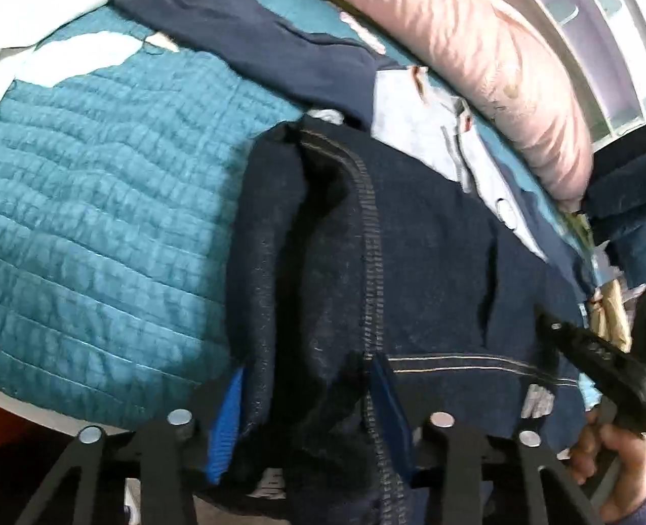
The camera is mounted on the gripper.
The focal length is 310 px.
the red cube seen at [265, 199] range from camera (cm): Red cube not visible.
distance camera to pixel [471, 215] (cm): 19.3
